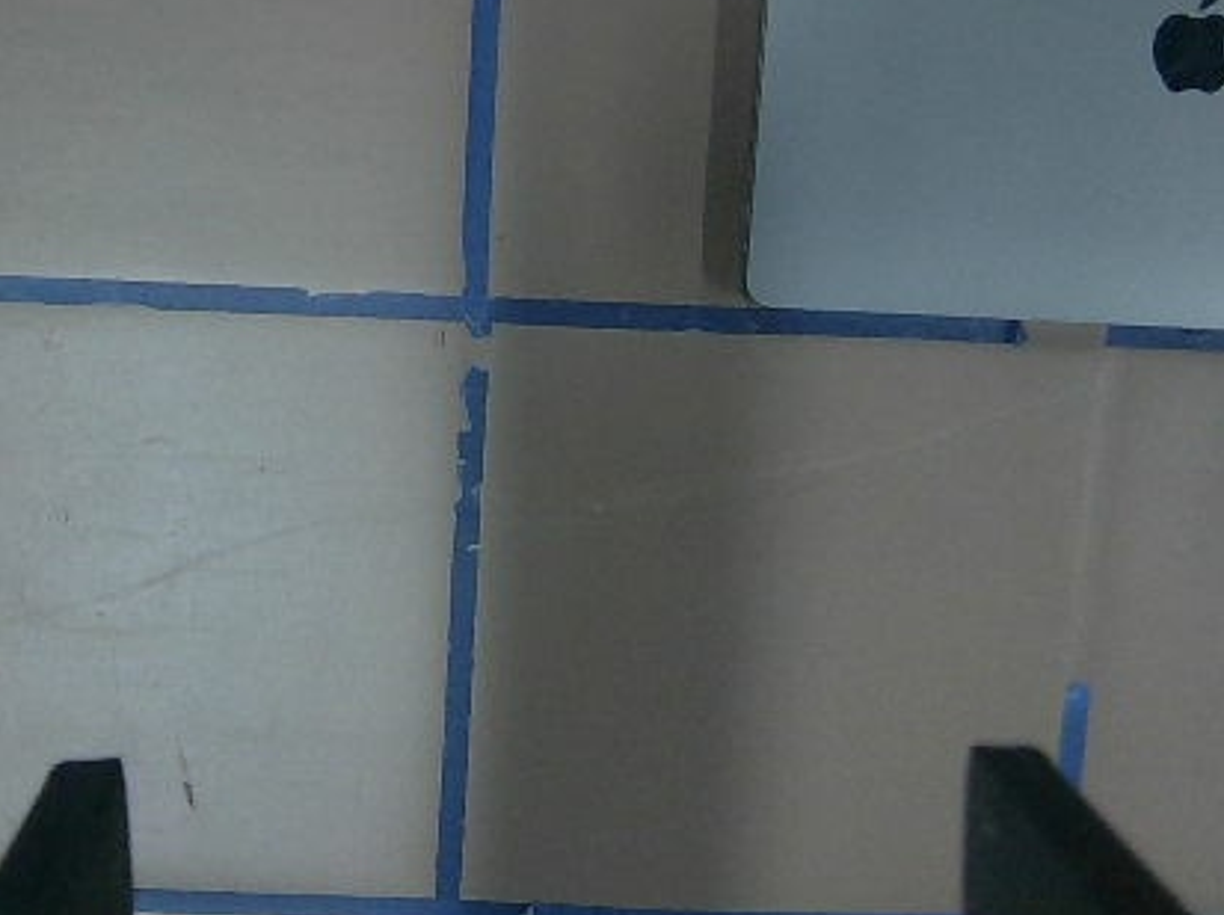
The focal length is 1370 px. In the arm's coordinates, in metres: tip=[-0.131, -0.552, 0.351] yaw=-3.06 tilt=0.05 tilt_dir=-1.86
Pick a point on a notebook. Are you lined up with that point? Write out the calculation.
Notebook: pixel (1065, 22)
Spot straight below the gripper: (456, 376)
Error right in the picture ≈ 0.224 m
Error up in the picture ≈ 0.126 m
Picture right, in the arm's axes = (cos(yaw), sin(yaw)) = (cos(-3.06), sin(-3.06)) = (-0.997, -0.082)
Picture up, in the arm's axes = (-sin(yaw), cos(yaw)) = (0.082, -0.997)
Move = error right * picture right + error up * picture up = 0.224 * (-0.997, -0.082) + 0.126 * (0.082, -0.997) = (-0.213, -0.144) m
New position = tip + move = (-0.131, -0.552) + (-0.213, -0.144) = (-0.344, -0.696) m
Length of the move = sqrt((-0.213)^2 + (-0.144)^2) = 0.257 m
Lined up (within 0.02 m)? 0.257 >= 0.02, so no
